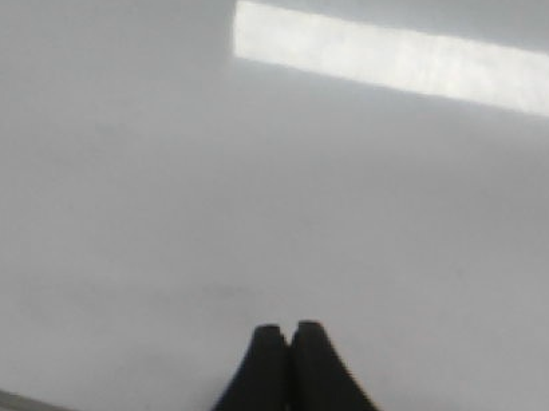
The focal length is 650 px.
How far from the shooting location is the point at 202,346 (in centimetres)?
16.1

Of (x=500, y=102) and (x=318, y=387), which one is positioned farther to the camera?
(x=500, y=102)

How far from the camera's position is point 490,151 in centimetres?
17.2

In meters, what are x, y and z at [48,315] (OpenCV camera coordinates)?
(-0.054, 0.026, 0.161)

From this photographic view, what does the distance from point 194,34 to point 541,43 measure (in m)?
0.094

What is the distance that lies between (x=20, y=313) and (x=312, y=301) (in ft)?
0.232

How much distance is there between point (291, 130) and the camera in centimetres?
17.3

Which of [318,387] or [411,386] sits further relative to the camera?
[411,386]

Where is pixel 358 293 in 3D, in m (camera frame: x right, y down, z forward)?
(0.021, 0.022, 0.165)

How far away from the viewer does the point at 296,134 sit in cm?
17.3

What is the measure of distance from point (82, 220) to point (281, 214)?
0.051m

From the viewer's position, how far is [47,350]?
158 millimetres

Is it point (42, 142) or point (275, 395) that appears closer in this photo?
point (275, 395)

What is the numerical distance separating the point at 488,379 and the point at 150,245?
90 millimetres

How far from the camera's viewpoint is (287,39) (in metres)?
0.177

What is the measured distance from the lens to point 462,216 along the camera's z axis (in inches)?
6.65

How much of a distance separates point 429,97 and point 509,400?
0.079m

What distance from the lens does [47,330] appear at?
160 millimetres

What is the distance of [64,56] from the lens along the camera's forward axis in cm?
17.6

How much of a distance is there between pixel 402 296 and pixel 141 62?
0.302 feet

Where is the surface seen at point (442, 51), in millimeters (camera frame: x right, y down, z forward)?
(46, -42, 177)
